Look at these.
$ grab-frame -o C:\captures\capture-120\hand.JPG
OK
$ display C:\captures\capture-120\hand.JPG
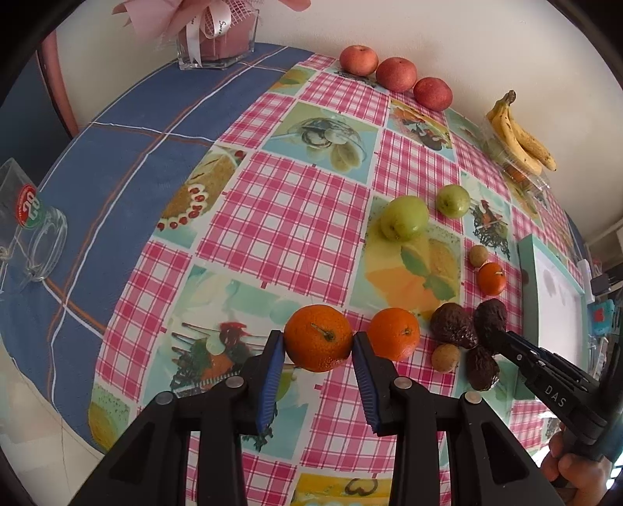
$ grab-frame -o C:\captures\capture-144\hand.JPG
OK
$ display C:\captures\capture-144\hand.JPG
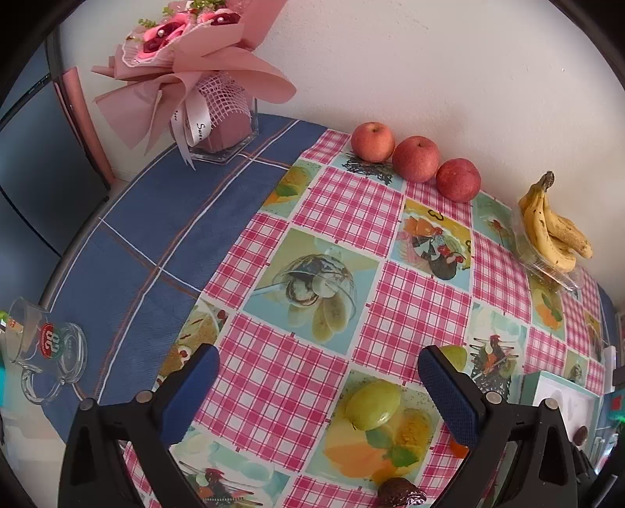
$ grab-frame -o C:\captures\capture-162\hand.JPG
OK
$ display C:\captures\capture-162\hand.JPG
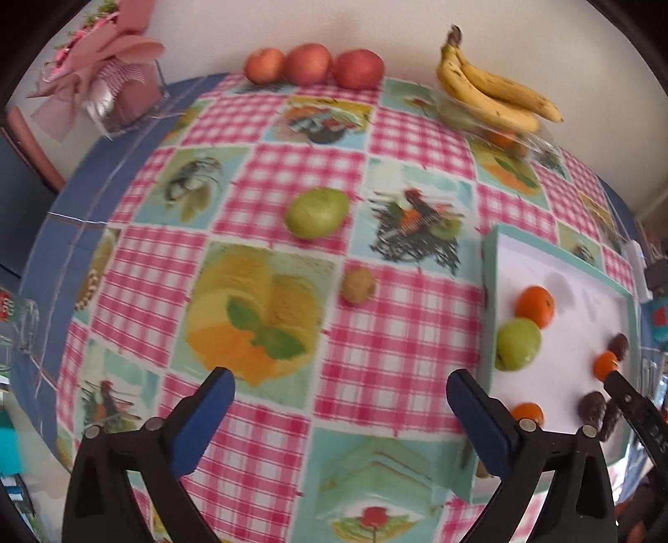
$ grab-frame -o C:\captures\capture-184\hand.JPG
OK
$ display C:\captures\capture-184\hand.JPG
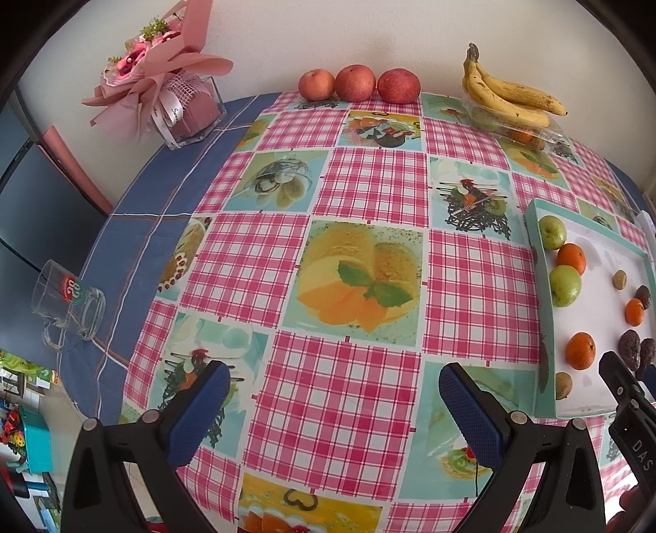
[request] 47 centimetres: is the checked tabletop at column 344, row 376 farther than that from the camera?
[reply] nope
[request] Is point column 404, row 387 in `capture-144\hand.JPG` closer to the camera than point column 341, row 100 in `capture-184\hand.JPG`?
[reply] yep
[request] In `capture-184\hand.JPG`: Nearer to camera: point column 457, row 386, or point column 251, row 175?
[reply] point column 457, row 386
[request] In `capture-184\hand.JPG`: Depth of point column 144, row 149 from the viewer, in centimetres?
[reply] about 40.5 centimetres
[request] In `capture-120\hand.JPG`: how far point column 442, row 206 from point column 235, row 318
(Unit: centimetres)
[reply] about 22.4 centimetres
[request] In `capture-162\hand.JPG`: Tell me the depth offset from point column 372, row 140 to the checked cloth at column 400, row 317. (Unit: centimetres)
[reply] about -5.6 centimetres
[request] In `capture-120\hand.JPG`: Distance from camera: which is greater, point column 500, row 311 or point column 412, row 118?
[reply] point column 412, row 118
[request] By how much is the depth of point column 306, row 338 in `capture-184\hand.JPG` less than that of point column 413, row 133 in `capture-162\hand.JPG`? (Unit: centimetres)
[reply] 4.8 centimetres
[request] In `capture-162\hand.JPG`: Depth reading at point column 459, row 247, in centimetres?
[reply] about 21.2 centimetres
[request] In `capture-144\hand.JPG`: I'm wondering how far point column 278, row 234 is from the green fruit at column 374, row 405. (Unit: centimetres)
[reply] about 21.0 centimetres
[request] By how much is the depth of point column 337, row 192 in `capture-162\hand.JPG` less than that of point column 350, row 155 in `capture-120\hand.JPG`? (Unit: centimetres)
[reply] 4.9 centimetres
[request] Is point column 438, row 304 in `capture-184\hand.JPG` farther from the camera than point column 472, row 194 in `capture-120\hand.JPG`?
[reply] nope
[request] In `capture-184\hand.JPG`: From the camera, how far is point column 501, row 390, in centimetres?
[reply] about 16.4 centimetres
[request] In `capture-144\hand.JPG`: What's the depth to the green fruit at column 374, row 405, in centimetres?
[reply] about 17.2 centimetres
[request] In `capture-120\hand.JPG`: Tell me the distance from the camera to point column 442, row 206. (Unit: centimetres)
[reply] about 22.0 centimetres
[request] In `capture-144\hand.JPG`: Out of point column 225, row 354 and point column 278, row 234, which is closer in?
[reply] point column 225, row 354
